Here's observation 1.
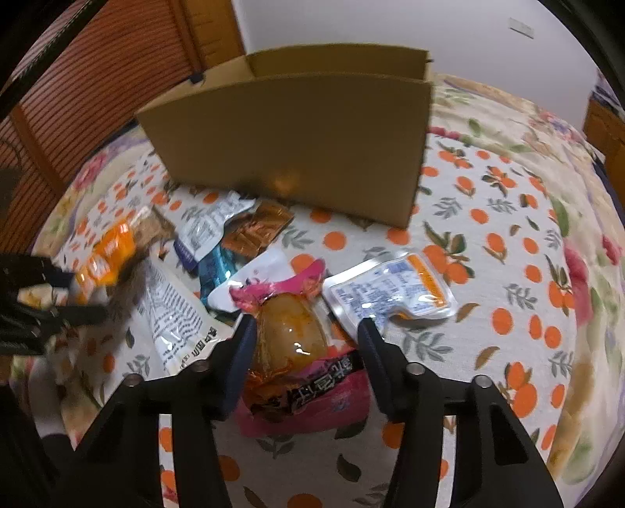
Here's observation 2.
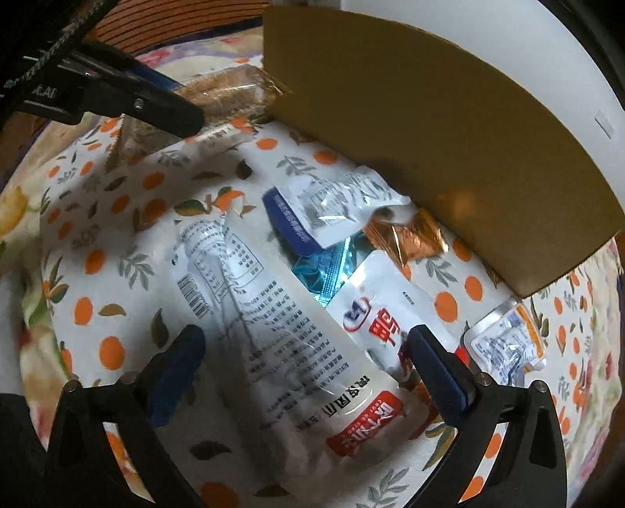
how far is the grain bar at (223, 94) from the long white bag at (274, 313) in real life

approx 11.6 cm

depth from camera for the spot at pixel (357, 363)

About 10.2 cm.

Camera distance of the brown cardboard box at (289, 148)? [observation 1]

Somewhere near 17.1 cm.

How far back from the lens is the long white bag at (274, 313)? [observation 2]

Maybe 10.8 cm.

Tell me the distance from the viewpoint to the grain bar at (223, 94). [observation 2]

Its depth is about 10.0 cm.

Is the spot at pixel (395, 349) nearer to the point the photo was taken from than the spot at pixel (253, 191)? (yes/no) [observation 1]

yes

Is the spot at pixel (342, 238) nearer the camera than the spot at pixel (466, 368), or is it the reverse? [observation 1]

The spot at pixel (466, 368), by the look of it.

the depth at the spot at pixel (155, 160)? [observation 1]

It's roughly 37.4 cm from the lens.

